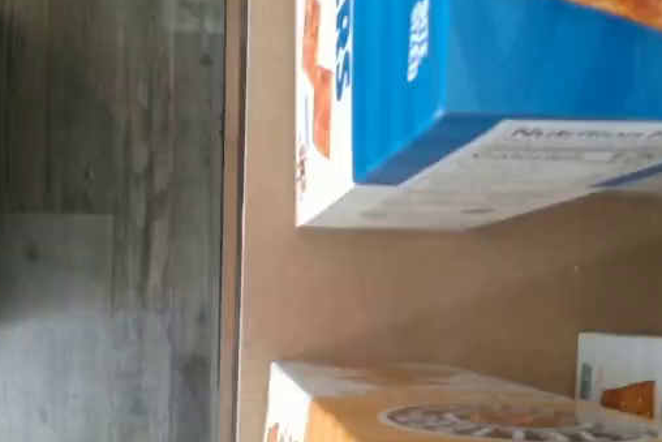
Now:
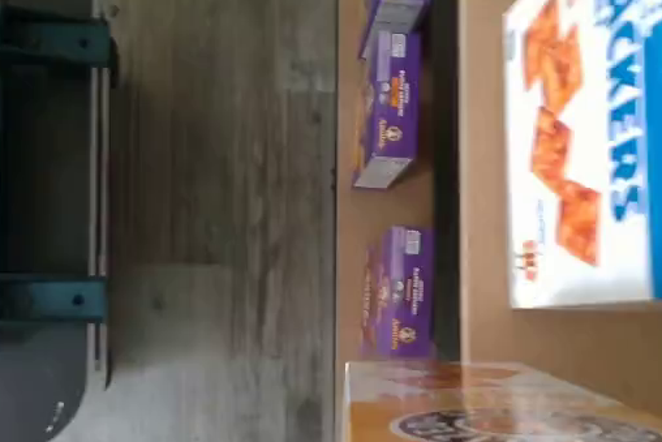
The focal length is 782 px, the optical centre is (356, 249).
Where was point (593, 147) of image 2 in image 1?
[329, 21]
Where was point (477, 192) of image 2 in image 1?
[262, 96]
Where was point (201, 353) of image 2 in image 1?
[79, 307]
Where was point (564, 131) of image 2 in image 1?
[317, 8]
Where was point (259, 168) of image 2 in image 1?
[144, 113]
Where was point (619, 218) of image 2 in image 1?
[339, 96]
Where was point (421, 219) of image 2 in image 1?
hidden
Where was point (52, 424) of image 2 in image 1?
out of view
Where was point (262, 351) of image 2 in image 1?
[146, 305]
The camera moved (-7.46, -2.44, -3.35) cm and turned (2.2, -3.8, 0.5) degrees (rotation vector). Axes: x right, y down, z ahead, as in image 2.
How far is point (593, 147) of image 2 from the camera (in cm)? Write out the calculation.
Match in image 1: (329, 21)
Lens distortion: small
With the camera's turn undone = (329, 21) rotated by (-2.2, 3.8, -0.5) degrees = (379, 53)
Parallax in x = 379 - 593 = -214 px
Pixels from centre = 379 - 356 = 23 px
Depth = (focal length * move right - pixels from centre * move ahead) / parallax = (782 * (-7.46) - 23 * (-3.35)) / (-214) = (-5833.72 - (-77.05)) / (-214) = -5756.67 / (-214) = 26.9 cm
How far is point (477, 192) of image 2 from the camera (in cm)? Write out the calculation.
Match in image 1: (262, 96)
Lens distortion: small
With the camera's turn undone = (262, 96) rotated by (-2.2, 3.8, -0.5) degrees = (314, 128)
Parallax in x = 314 - 477 = -163 px
Pixels from centre = 314 - 356 = -42 px
Depth = (focal length * move right - pixels from centre * move ahead) / parallax = (782 * (-7.46) - (-42) * (-3.35)) / (-163) = (-5833.72 - 140.7) / (-163) = -5974.42 / (-163) = 36.7 cm
